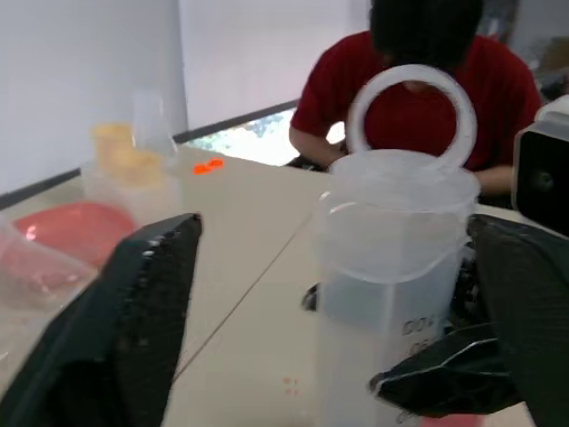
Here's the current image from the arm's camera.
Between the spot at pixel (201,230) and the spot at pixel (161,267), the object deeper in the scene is the spot at pixel (201,230).
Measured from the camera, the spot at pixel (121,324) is 2.5 in away.
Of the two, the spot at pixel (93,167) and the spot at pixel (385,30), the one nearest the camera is the spot at pixel (93,167).
